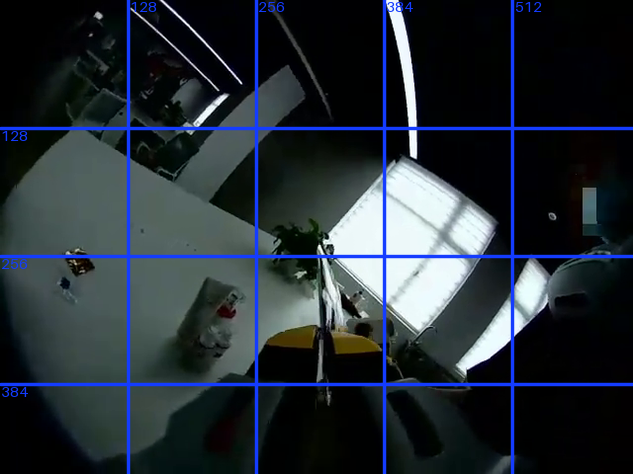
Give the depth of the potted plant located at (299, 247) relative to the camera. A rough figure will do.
4 ft or so.
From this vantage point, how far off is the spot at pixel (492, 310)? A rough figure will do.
Depth: 6 ft.
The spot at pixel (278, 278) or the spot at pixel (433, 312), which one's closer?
The spot at pixel (278, 278) is in front.
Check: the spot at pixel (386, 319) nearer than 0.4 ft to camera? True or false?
False.
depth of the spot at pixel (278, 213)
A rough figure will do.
Roughly 10 ft from the viewpoint.
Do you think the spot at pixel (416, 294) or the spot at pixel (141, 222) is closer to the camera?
The closer one is the spot at pixel (141, 222).
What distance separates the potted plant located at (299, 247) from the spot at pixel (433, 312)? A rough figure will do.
Somewhere around 6 ft.
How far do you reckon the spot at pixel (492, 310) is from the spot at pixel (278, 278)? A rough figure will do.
Approximately 8 ft.
